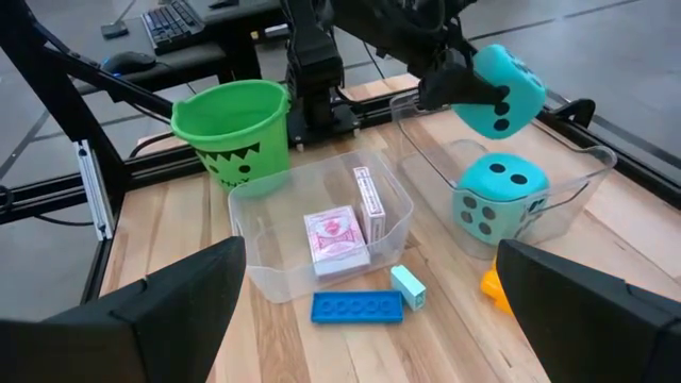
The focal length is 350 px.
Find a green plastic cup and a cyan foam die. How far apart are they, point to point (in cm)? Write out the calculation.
Green plastic cup: pixel (228, 121), depth ≈ 56.6 cm
Cyan foam die: pixel (502, 179), depth ≈ 39.1 cm
Gap across the image ≈ 38.2 cm
Depth gap = 56.6 − 39.1 = 17.5 cm
Total distance = √(gap across the image² + depth gap²) = √(38.2² + 17.5²) = 42.0 cm
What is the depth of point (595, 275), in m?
0.08
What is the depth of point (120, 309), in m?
0.06
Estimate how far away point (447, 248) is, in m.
0.43
